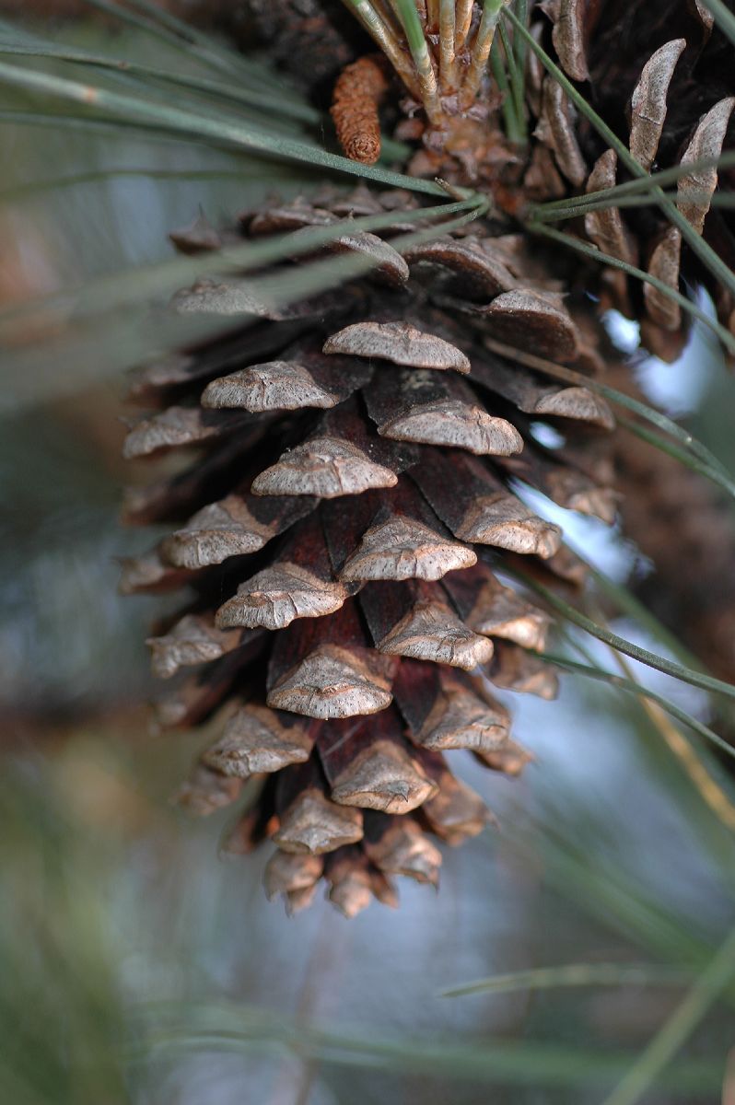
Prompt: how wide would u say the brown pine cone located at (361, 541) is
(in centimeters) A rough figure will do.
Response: roughly 6 centimetres

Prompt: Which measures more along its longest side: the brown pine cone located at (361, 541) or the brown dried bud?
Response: the brown pine cone

